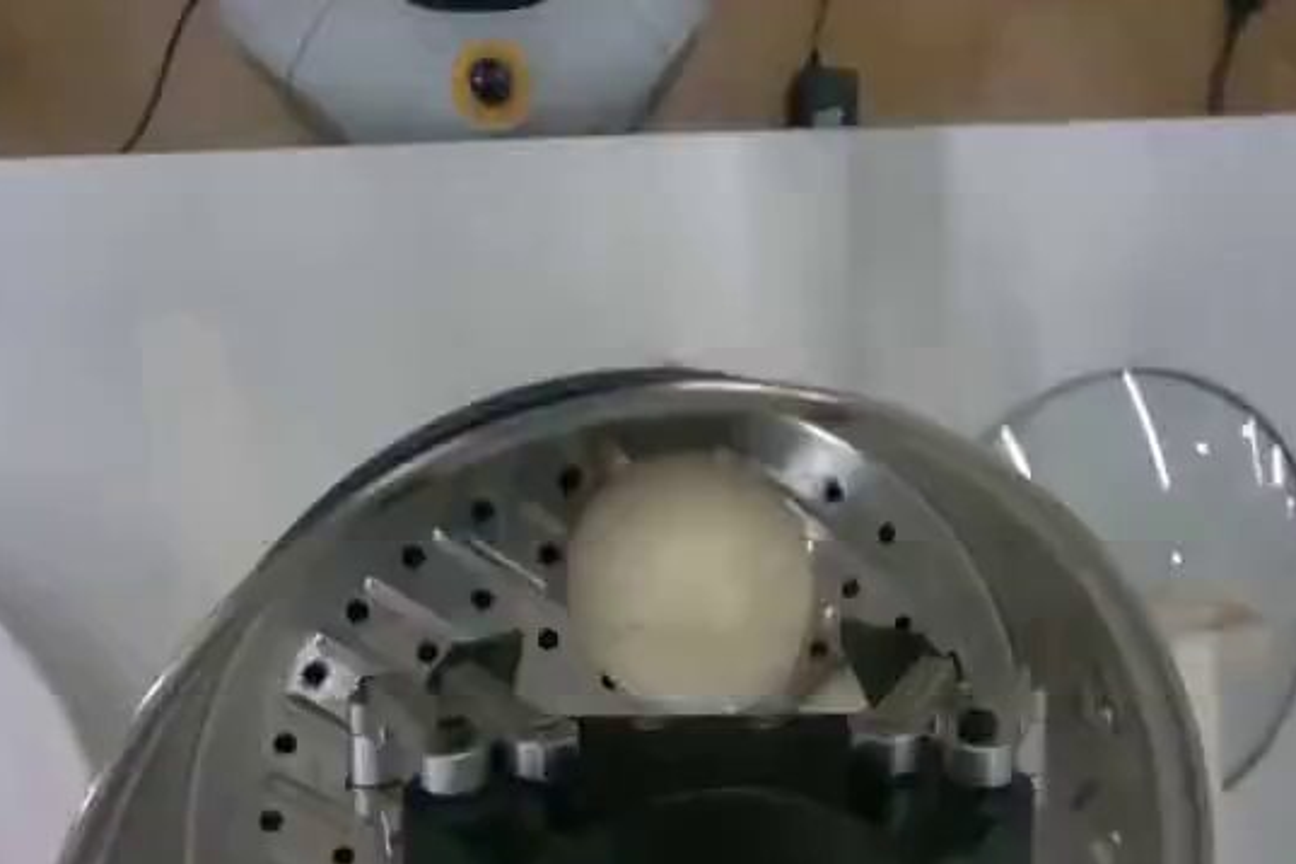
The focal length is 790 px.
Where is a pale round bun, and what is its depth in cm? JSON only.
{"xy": [689, 558], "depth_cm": 21.2}
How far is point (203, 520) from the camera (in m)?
0.36
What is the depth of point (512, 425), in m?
0.17
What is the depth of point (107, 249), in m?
0.35
